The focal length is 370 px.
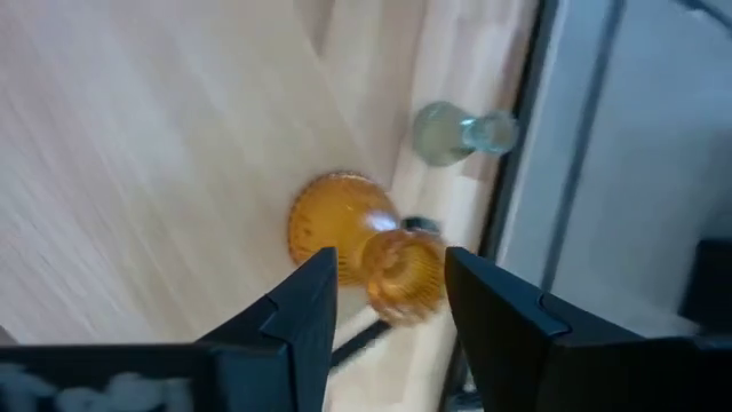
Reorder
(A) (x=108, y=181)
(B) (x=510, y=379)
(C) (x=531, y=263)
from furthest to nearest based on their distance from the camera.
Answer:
(C) (x=531, y=263)
(A) (x=108, y=181)
(B) (x=510, y=379)

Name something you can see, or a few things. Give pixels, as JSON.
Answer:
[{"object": "amber glass holder", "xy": [348, 234]}]

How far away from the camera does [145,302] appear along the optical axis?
0.197m

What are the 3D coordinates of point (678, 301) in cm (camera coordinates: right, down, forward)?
(174.3, 53.9, 205.3)

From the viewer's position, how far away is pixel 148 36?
17.8 cm

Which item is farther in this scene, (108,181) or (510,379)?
(108,181)

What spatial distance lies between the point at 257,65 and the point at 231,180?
0.063m

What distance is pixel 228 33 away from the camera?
0.625 feet

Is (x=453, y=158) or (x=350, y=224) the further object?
(x=453, y=158)

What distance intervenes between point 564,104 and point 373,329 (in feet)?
1.722

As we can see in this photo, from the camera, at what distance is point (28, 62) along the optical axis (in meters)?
0.163

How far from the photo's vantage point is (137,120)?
183mm

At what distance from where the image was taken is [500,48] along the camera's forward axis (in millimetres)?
419

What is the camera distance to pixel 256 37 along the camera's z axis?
0.196 meters

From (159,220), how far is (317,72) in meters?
0.116

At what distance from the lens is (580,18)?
545 mm

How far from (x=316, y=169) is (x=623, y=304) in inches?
86.92

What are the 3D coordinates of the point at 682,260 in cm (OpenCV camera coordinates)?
(172.7, 30.4, 201.3)
